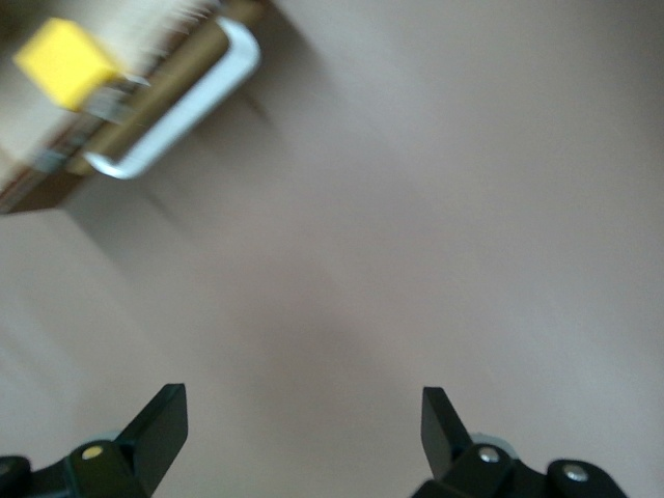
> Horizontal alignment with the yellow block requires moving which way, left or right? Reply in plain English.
Relative to my fingers, the yellow block is on my left.
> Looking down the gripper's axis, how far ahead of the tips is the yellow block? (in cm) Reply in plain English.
Along the tool axis, the yellow block sits beyond the tool tip by 17.0 cm.
